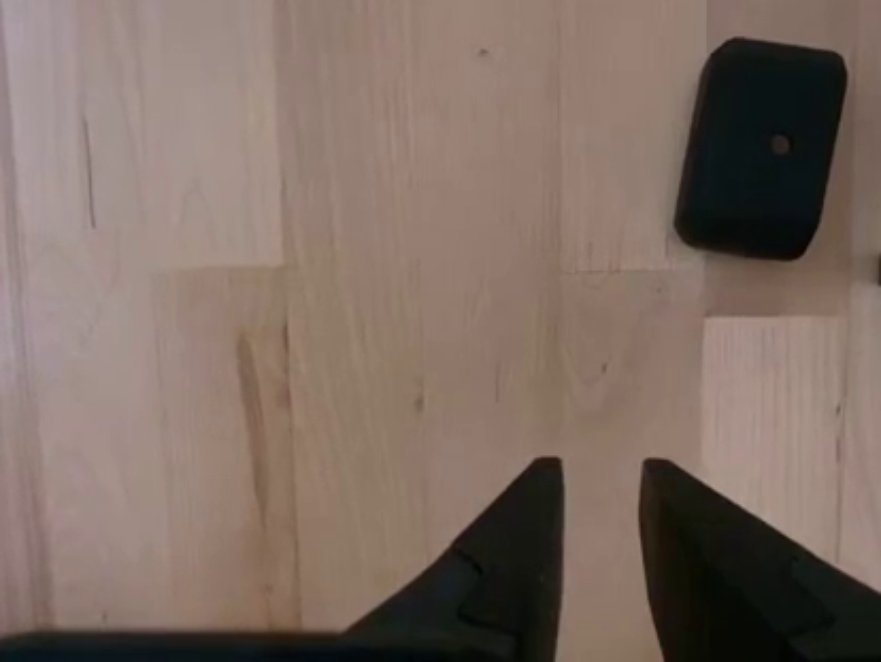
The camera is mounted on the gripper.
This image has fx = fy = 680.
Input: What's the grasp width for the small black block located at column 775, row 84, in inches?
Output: I'd put it at 1.7 inches.
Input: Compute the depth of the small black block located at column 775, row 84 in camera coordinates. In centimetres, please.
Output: Around 20.0 centimetres.
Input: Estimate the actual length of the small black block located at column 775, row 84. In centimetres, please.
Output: About 6.2 centimetres.
